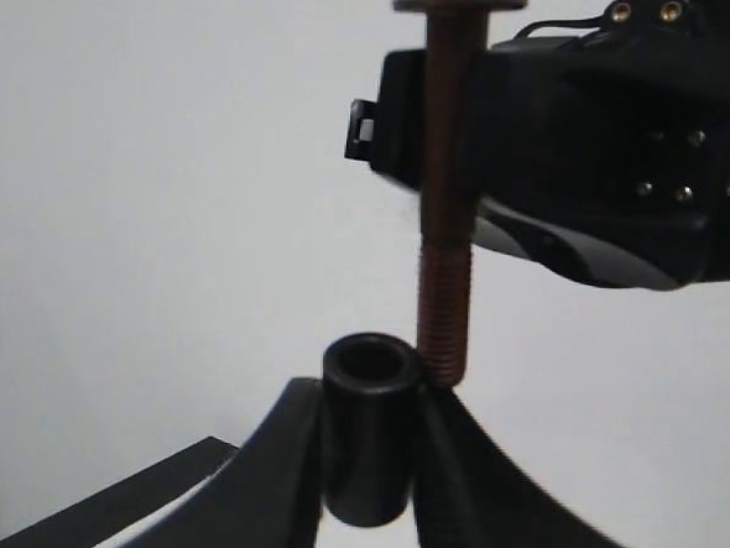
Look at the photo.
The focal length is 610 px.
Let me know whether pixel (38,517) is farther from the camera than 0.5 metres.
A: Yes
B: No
A: Yes
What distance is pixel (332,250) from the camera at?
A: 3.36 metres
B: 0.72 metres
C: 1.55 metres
B: 0.72 metres
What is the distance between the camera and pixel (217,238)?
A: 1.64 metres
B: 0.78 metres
B: 0.78 metres
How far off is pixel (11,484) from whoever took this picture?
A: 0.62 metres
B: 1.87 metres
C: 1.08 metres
C: 1.08 metres
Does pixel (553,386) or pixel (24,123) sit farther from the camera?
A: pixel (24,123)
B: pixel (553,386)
A: pixel (24,123)
